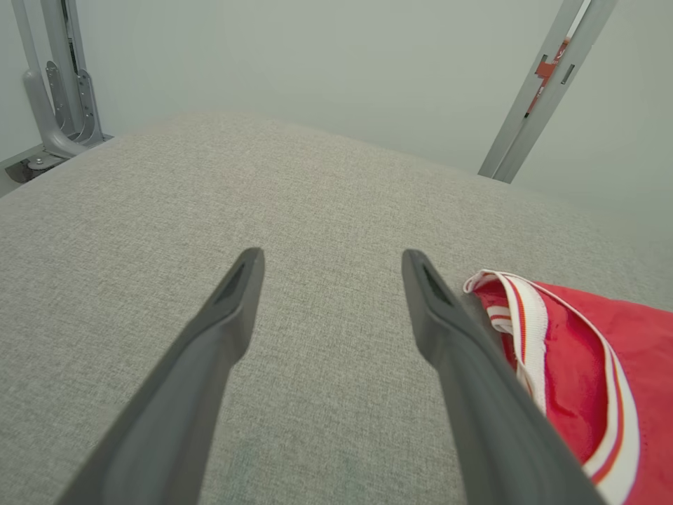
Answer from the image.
**Question:** What's the camera depth reading for the surface at (191, 165)? Tell me briefly.
**Answer:** That's 0.316 meters.

**Question:** Of the surface at (613, 456) and the surface at (495, 280), which has the smaller depth? Tell me briefly.
**Answer:** the surface at (613, 456)

**Question:** Is the surface at (406, 452) more in the foreground than the surface at (149, 205)? (yes/no)
**Answer:** Yes

**Question:** Which of the surface at (236, 346) and the surface at (263, 318) is the camera farther from? Tell me briefly.
**Answer:** I'd go with the surface at (263, 318).

**Question:** Estimate, in the real 3D scene, the distance from the surface at (495, 280) to the surface at (191, 165). Tell me briefly.
**Answer:** Just about 0.277 meters.

**Question:** What's the length of the vector from the surface at (613, 456) to the surface at (263, 318)? Tell me briefly.
**Answer:** About 0.182 meters, straight-line.

